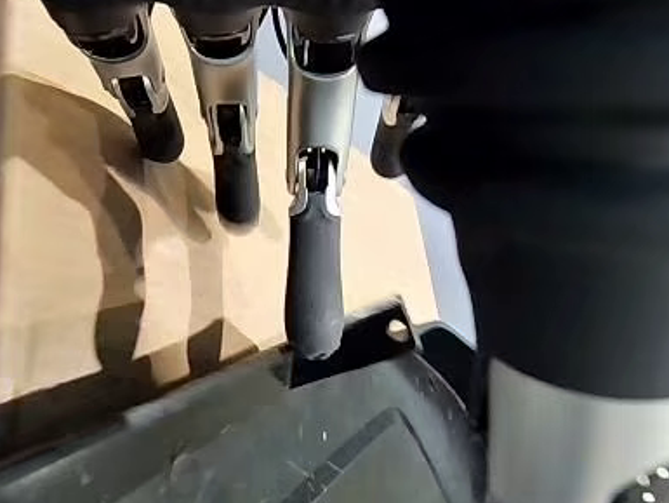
**Question:** What's the z-distance of point column 242, row 26 from the camera?
**Answer:** 4.8 in.

**Question:** What distance separates point column 534, row 218 from the camera?
**Answer:** It's about 2.4 in away.

**Question:** what is distance between point column 242, row 26 and point column 56, row 406
**Answer:** I'd say 3.6 in.

**Question:** How far back from the lens is point column 164, row 477?
**Answer:** Somewhere near 4.2 in.

